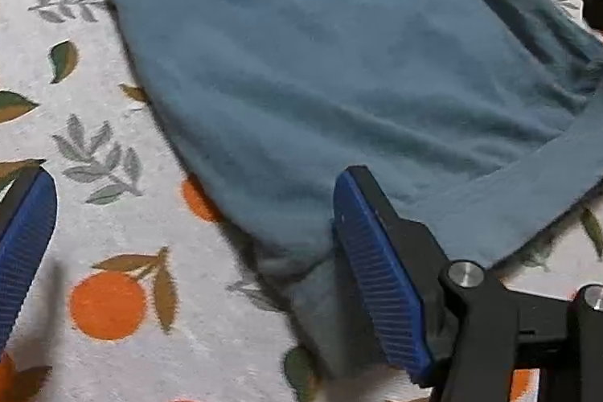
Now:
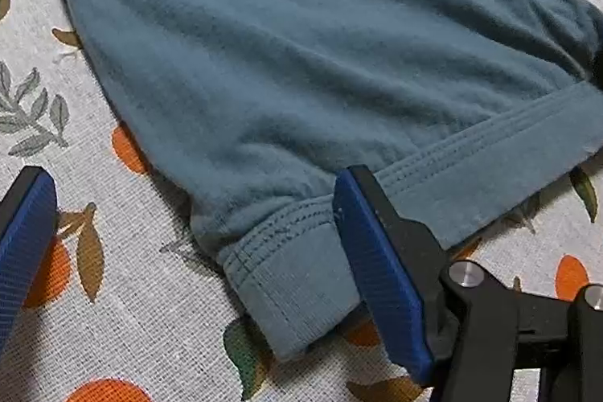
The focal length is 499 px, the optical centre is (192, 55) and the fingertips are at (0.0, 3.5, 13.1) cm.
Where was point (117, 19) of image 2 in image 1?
[182, 78]
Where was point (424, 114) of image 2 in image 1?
[452, 162]
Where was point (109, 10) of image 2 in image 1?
[174, 70]
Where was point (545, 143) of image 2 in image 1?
[556, 180]
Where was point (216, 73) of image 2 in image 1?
[273, 128]
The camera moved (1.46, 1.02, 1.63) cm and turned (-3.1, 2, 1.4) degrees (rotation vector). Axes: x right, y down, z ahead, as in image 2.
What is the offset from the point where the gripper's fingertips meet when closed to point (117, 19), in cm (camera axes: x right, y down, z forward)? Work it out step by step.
Match in image 1: (182, 78)
Lens distortion: small
With the camera's turn undone = (182, 78) rotated by (3.1, -2, -1.4) degrees = (165, 51)
Shift in x = 165 - 117 = 48 px
Pixels from centre = 165 - 192 = -27 px
Depth = (focal length * move right - pixels from centre * move ahead) / shift = (499 * 1.46 - (-27) * 1.63) / 48 = (728.54 - (-44.01)) / 48 = 772.55 / 48 = 16.1 cm
Right of the camera = (x - centre x) * depth / focal length = (117 - 192) * 16.1 / 499 = -2.4 cm
Down from the camera = (y - centre y) * depth / focal length = (19 - 55) * 16.1 / 499 = -1.2 cm
Offset = (right, down, depth) - fingertips = (-2.4, -1.2, 16.1) - (0.0, 3.5, 13.1) = (-2.4, -4.7, 3.0) cm
Between the fingers? no
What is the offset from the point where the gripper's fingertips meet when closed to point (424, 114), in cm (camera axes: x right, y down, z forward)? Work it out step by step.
Match in image 1: (452, 162)
Lens distortion: too large to triangulate
Depth by eye ~ 14.6 cm
Right of the camera ~ 7.4 cm
Down from the camera ~ 1.9 cm
Offset = (right, down, depth) - fingertips = (7.4, 1.9, 14.6) - (0.0, 3.5, 13.1) = (7.4, -1.6, 1.5) cm
Between the fingers? no
